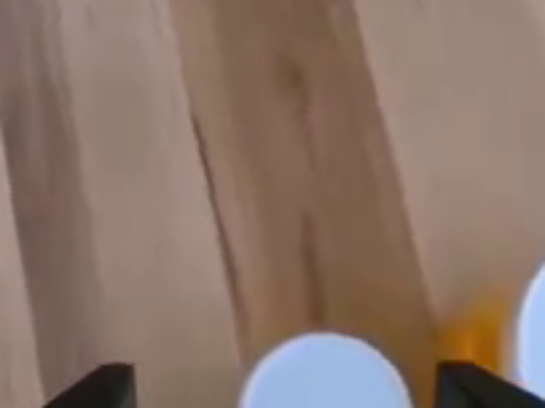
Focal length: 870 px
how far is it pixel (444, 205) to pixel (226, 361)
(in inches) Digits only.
2.4
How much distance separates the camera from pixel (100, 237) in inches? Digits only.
7.6
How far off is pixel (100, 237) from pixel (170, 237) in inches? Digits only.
0.6
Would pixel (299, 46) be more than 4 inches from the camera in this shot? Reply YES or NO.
YES
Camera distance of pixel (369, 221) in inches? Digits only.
7.8
